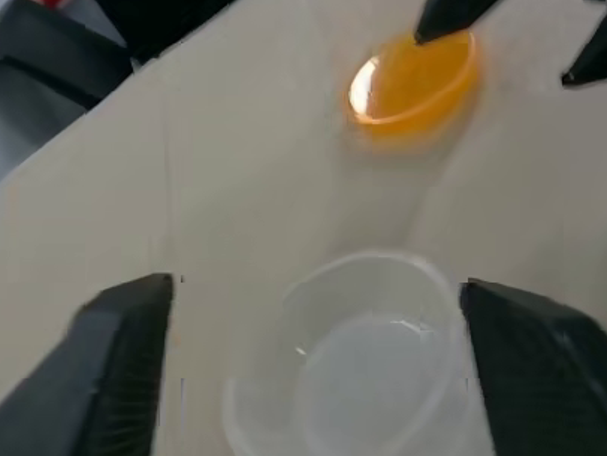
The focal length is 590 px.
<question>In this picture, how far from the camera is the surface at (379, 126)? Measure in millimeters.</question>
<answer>408mm or so.</answer>
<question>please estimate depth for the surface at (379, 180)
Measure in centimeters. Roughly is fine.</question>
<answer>About 39cm from the camera.</answer>
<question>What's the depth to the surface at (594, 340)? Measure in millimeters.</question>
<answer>The camera is 73mm from the surface at (594, 340).</answer>
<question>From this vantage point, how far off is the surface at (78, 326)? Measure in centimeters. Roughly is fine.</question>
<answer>It's 7cm away.</answer>
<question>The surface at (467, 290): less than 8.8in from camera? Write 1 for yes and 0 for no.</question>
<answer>1</answer>
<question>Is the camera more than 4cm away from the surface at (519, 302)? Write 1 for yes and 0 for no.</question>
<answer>1</answer>
